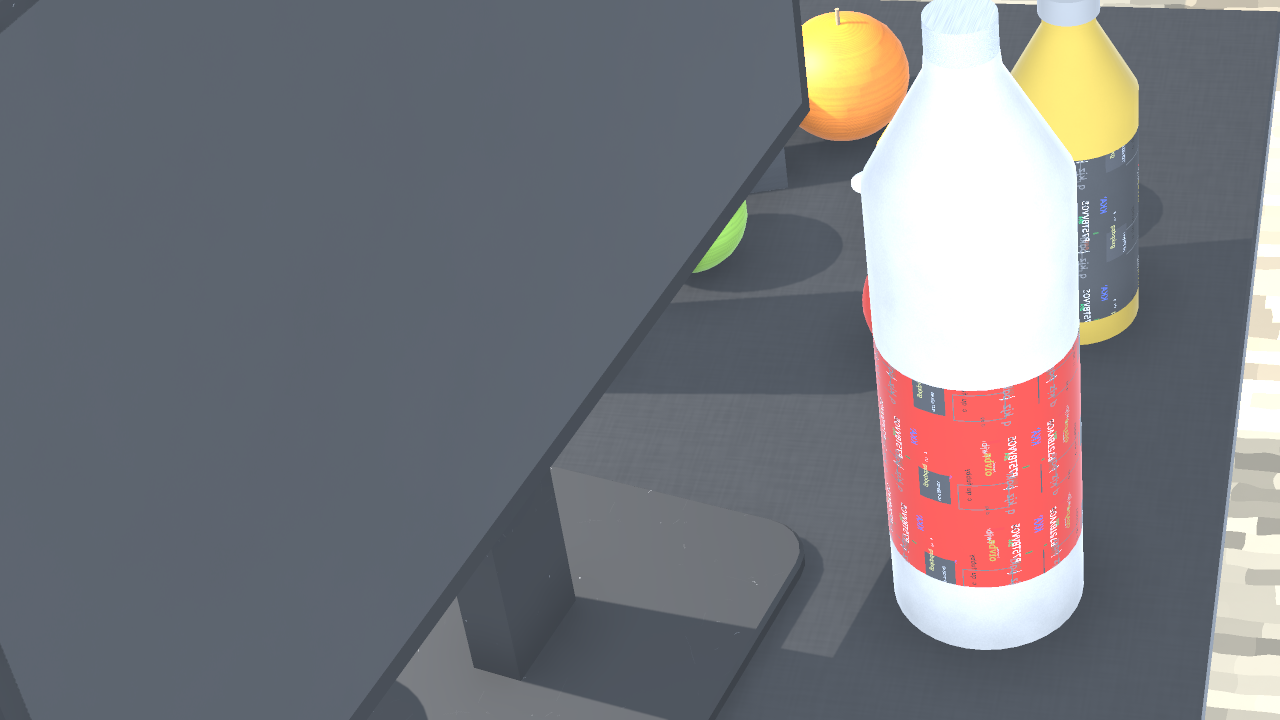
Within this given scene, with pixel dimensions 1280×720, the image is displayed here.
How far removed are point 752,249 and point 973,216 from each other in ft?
1.343

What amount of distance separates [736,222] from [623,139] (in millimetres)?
256

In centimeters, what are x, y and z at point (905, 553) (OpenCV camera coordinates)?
(12.0, 8.7, 113.1)

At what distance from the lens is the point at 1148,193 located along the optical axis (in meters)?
1.389

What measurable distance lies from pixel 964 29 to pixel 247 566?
0.341 metres

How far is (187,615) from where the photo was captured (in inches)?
34.41

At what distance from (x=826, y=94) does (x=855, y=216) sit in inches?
2.86

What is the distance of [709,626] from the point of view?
115.9 cm

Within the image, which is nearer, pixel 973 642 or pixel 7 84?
pixel 7 84

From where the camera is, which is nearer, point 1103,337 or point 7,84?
point 7,84

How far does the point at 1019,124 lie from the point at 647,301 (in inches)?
9.32

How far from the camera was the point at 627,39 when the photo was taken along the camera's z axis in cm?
109.3

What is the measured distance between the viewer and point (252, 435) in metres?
0.888

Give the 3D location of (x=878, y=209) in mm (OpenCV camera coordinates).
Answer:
(96, -61, 1013)

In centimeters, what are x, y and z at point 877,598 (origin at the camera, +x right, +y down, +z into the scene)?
(11.1, 11.2, 117.4)

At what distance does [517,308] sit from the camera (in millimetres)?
1050

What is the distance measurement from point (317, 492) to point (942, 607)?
0.330m

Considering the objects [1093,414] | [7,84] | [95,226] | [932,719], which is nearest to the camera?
[7,84]

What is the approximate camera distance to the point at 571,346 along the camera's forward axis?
1103 mm

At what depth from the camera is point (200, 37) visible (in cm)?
81.4

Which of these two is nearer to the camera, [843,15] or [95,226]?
[95,226]

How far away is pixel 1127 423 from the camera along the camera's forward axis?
1246mm

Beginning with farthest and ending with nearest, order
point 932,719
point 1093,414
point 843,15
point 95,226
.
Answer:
point 843,15
point 1093,414
point 932,719
point 95,226
